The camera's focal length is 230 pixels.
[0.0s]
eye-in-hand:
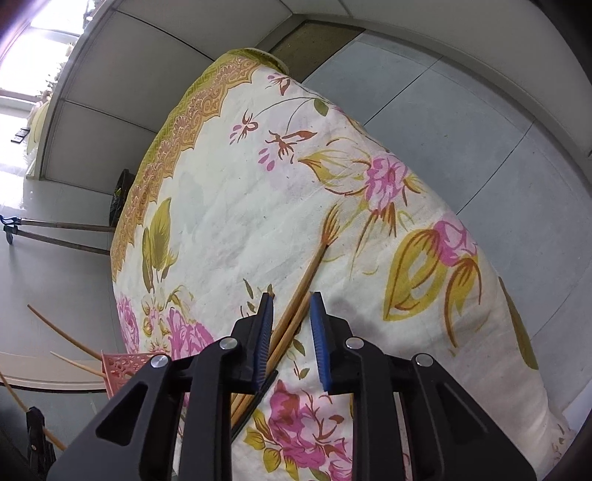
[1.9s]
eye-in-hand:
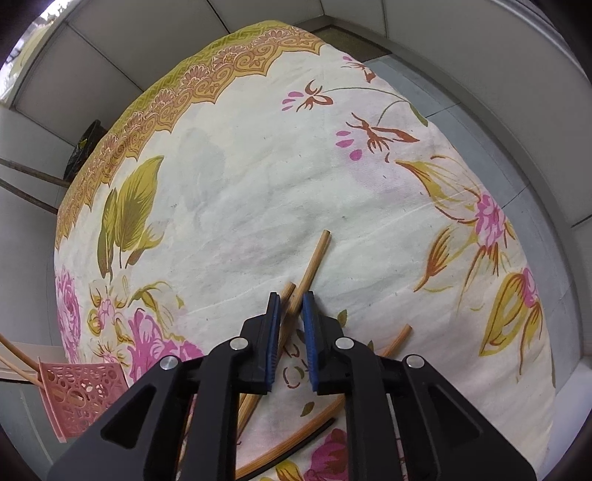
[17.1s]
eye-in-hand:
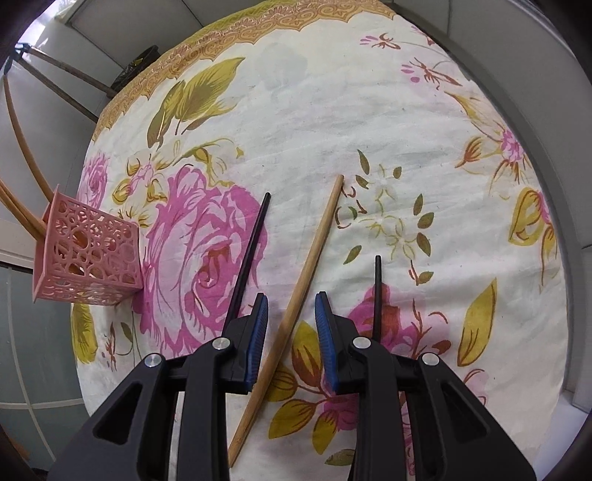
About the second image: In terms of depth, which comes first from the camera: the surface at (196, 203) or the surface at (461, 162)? the surface at (461, 162)
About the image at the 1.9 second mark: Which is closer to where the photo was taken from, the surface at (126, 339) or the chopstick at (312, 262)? the chopstick at (312, 262)
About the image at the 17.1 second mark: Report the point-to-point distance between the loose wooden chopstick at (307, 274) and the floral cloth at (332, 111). approx. 12.1 cm
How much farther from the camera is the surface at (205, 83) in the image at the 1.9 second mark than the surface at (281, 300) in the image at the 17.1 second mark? 8.3 cm
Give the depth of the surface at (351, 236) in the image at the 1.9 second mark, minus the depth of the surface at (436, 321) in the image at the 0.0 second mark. 3.0 cm
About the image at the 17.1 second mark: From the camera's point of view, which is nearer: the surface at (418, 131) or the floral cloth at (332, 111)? the surface at (418, 131)
